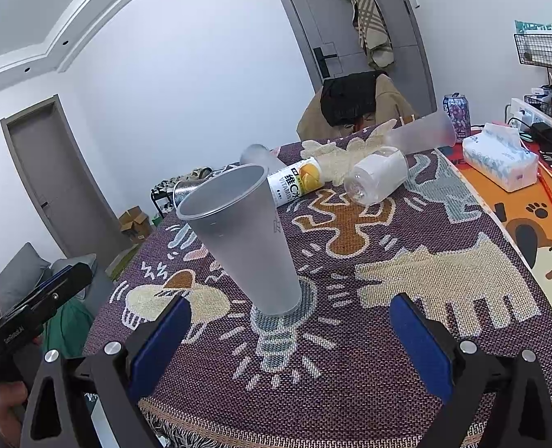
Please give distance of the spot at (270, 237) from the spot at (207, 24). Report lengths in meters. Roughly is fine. 2.0
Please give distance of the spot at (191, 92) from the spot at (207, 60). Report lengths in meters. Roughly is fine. 0.3
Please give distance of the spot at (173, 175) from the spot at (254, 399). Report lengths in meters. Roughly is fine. 2.4
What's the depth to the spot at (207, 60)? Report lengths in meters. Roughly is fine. 1.6
